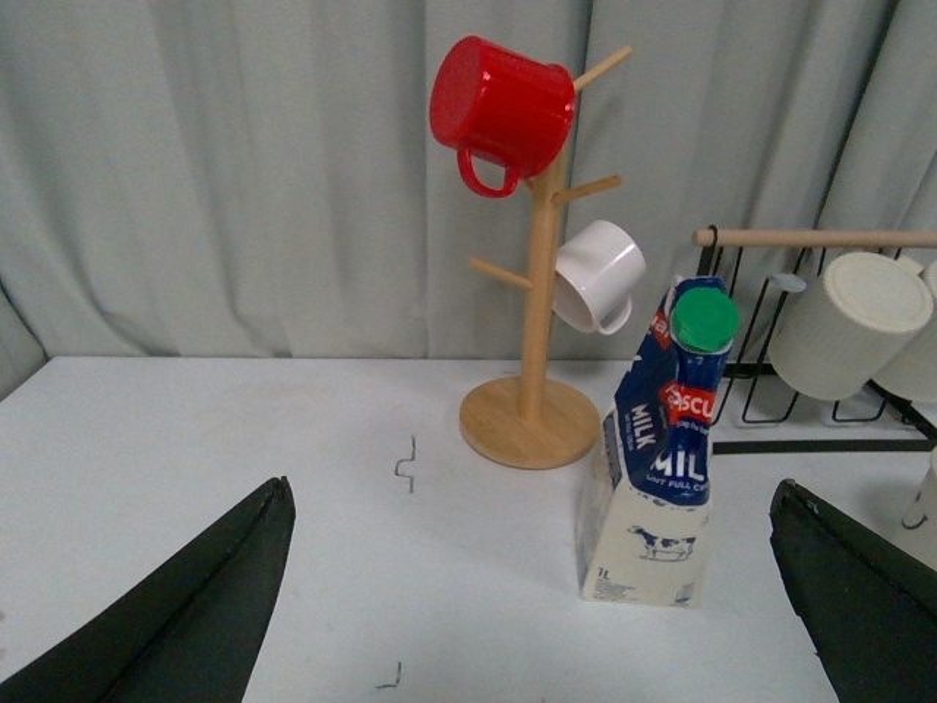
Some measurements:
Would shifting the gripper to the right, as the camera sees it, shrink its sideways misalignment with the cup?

yes

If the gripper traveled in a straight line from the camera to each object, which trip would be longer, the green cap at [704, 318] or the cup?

the cup

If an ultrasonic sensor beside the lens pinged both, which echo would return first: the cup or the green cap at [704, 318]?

the green cap

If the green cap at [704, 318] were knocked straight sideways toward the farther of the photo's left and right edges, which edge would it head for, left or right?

left

